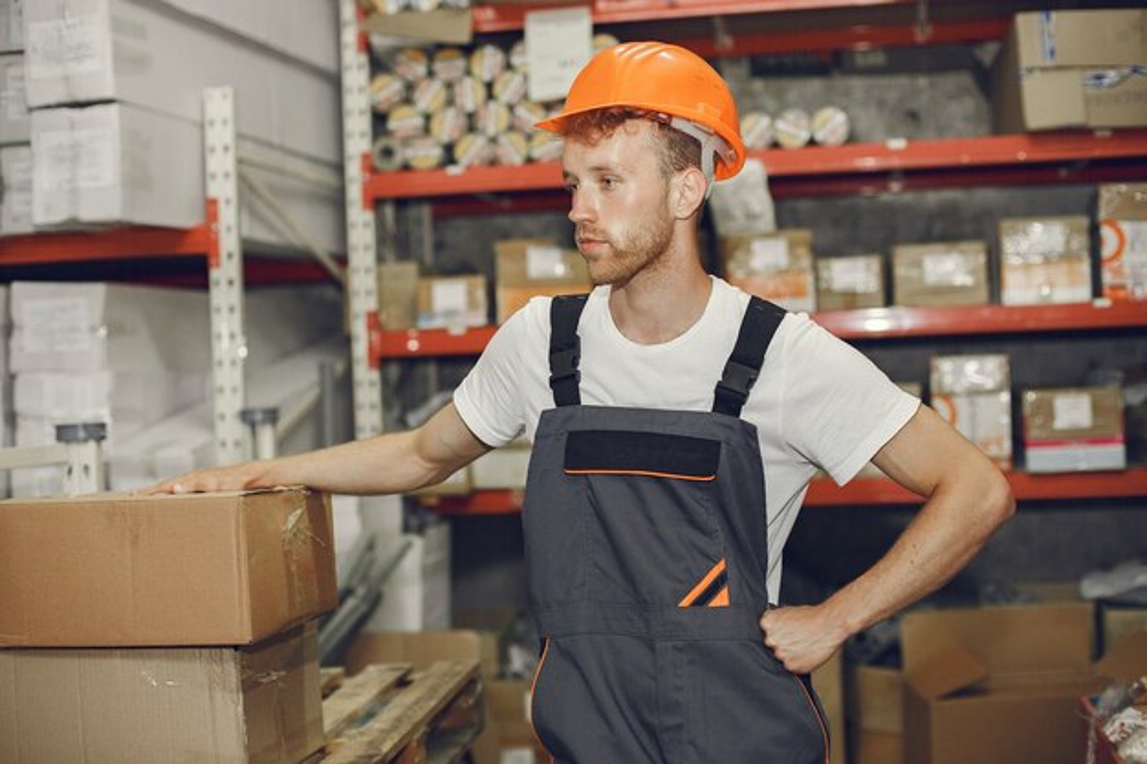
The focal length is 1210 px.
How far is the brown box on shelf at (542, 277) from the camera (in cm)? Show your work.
Opposite edges: (494, 281), (591, 281)
Physical size: about 31.1 cm
Size in the image = 591 - 494 = 97 px
Distance from the camera = focal length * physical size / size in the image = 1210 * 31.1 / 97 = 387.9 cm
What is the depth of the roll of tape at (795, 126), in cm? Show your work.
Opposite edges: (792, 108), (792, 149)
Physical size: about 12.9 cm
Size in the image = 149 - 108 = 41 px
Distance from the camera = focal length * physical size / size in the image = 1210 * 12.9 / 41 = 380.7 cm
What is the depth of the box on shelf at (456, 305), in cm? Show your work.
Opposite edges: (416, 302), (488, 302)
Physical size: about 23.1 cm
Size in the image = 488 - 416 = 72 px
Distance from the camera = focal length * physical size / size in the image = 1210 * 23.1 / 72 = 388.2 cm
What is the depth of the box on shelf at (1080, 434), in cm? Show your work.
Opposite edges: (1021, 429), (1124, 429)
Physical size: about 31.9 cm
Size in the image = 1124 - 1021 = 103 px
Distance from the camera = focal length * physical size / size in the image = 1210 * 31.9 / 103 = 374.7 cm
